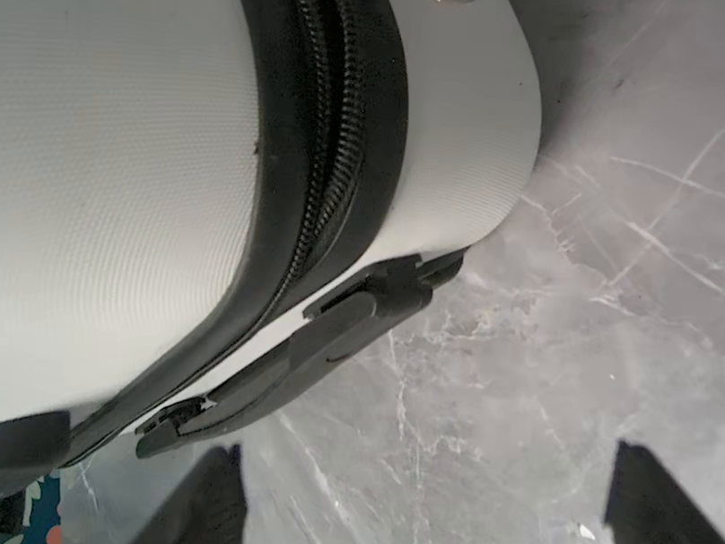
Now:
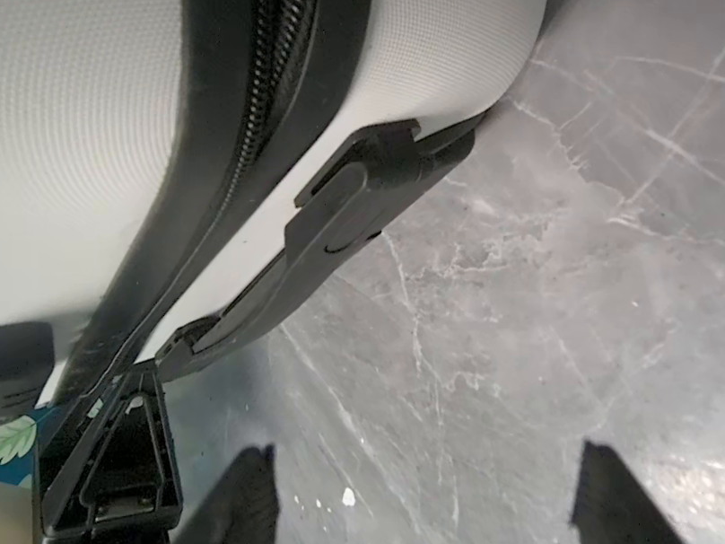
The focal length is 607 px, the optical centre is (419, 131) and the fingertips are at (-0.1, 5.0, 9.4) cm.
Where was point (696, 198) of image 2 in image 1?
[669, 285]
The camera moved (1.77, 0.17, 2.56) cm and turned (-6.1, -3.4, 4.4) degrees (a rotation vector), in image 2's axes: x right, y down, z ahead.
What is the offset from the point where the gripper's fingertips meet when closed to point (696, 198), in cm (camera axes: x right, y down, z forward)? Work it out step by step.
Match in image 1: (669, 285)
Lens distortion: small, but non-square pixels can throw off triangulation
Estimated depth: about 16.9 cm
Right of the camera = (x - centre x) * depth / focal length = (696 - 419) * 16.9 / 607 = 7.7 cm
Down from the camera = (y - centre y) * depth / focal length = (198 - 131) * 16.9 / 607 = 1.9 cm
Offset = (right, down, depth) - fingertips = (7.7, 1.9, 16.9) - (-0.1, 5.0, 9.4) = (7.8, -3.1, 7.5) cm
Between the fingers? no
